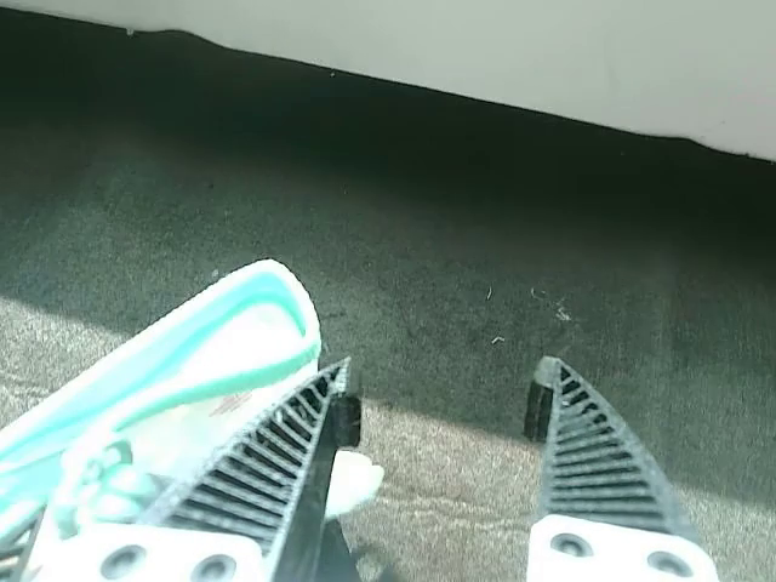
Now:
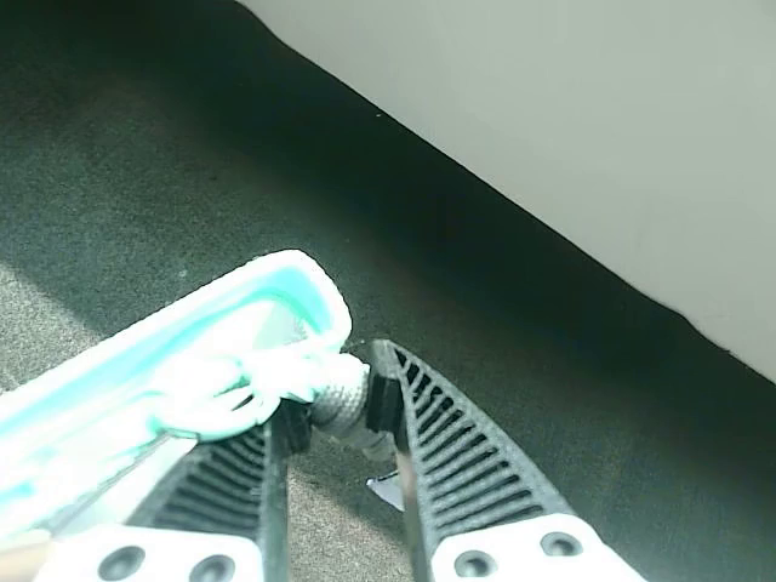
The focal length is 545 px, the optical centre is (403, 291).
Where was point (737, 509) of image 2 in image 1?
out of view
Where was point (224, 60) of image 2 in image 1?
[356, 161]
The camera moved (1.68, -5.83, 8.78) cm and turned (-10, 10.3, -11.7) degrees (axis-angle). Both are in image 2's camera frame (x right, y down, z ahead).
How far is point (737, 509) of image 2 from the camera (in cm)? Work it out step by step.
In image 1: out of view, so can't triangulate
Depth by eye ≈ 28.6 cm
